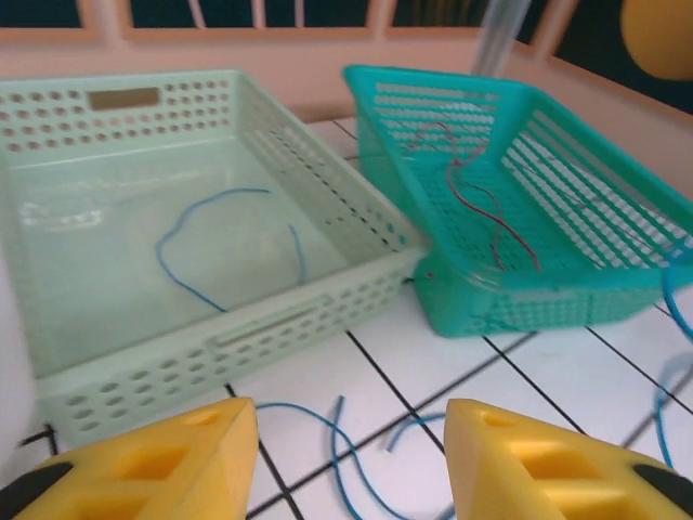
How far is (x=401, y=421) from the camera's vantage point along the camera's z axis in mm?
287

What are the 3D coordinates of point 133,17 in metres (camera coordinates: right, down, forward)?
(-0.213, -0.247, 0.429)

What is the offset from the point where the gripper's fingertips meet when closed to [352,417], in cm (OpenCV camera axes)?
(0.4, 6.9, 19.0)

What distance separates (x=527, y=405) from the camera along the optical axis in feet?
1.029

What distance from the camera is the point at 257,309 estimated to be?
23.3 centimetres

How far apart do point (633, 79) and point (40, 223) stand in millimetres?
745

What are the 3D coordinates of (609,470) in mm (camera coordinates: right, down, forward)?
(39, 31, 63)

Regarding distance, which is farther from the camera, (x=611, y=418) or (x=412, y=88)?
(x=412, y=88)

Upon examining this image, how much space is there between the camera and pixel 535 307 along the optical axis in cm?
31.0

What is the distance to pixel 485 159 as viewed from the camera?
578mm

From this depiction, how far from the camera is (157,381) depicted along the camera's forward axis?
0.771 feet

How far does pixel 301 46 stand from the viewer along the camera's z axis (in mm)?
551

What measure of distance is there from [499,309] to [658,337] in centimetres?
20.5

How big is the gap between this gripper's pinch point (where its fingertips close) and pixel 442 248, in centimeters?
18.5

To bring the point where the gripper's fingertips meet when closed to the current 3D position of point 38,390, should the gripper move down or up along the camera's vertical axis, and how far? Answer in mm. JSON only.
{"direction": "down", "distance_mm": 20}

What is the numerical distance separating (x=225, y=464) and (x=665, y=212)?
433 mm

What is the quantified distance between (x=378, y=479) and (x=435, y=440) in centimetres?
4.9

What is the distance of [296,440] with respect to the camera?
26.6 cm

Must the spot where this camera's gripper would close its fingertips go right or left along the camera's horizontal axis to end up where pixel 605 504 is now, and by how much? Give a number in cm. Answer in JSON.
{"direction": "right", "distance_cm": 3.5}

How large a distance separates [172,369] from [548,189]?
17.57 inches

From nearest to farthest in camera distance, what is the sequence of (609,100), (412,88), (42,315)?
(42,315), (412,88), (609,100)

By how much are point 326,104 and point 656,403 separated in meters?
0.529

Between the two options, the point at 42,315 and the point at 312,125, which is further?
the point at 312,125

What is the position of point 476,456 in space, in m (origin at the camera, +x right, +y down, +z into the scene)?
(0.023, 0.033, 0.073)

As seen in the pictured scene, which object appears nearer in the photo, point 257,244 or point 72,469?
point 72,469

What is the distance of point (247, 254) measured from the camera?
0.377 meters

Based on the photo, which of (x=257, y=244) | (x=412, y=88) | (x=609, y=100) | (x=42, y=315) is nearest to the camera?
(x=42, y=315)
